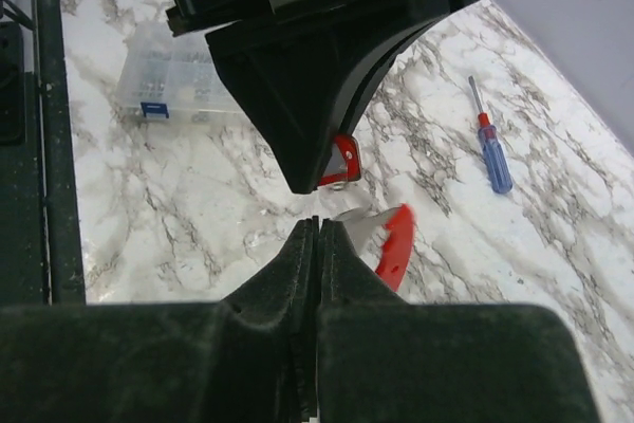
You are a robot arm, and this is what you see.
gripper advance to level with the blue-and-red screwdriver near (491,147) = 29.3 cm
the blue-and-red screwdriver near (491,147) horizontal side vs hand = Right
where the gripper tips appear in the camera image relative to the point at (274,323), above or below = Above
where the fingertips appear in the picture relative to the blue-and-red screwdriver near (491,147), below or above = Below
